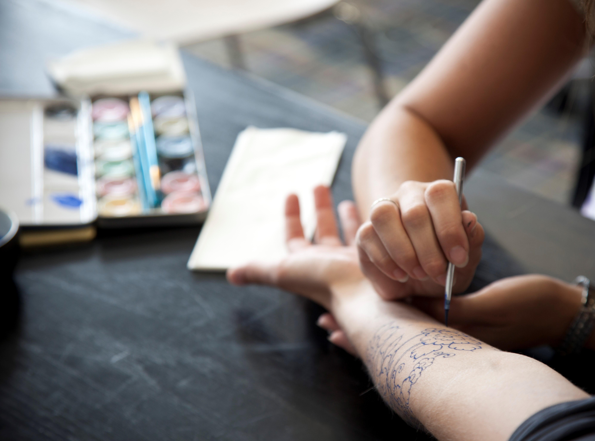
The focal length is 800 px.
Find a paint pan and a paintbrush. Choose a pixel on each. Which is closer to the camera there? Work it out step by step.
Paint pan: at (183, 203), depth ≈ 87.0 cm
Paintbrush: at (450, 265), depth ≈ 62.6 cm
Comparison: 62.6 < 87.0
Answer: paintbrush
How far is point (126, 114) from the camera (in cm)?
98.4
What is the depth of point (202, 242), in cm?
83.9
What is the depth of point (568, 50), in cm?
87.6
